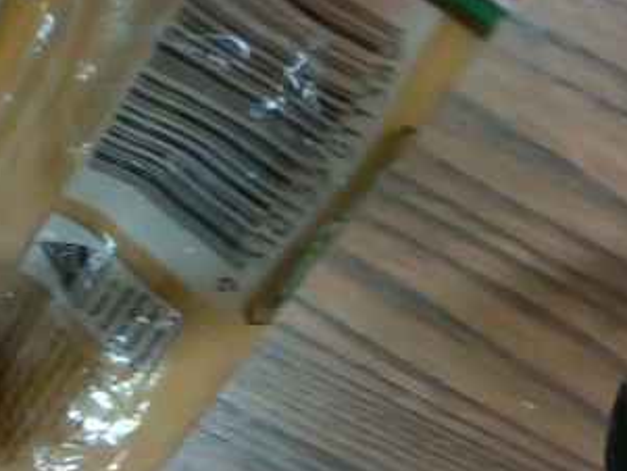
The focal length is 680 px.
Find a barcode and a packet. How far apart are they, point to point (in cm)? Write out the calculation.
Barcode: at (238, 128), depth ≈ 9.7 cm
Packet: at (96, 19), depth ≈ 9.4 cm
Difference across the image ≈ 2.4 cm
Depth difference = 9.7 - 9.4 = 0.3 cm
Straight-line distance = √(difference across the image² + depth difference²) = √(2.4² + 0.3²) = 2.4 cm
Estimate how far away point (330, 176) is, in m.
0.101
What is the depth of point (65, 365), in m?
0.105
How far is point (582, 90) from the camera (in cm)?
9.9
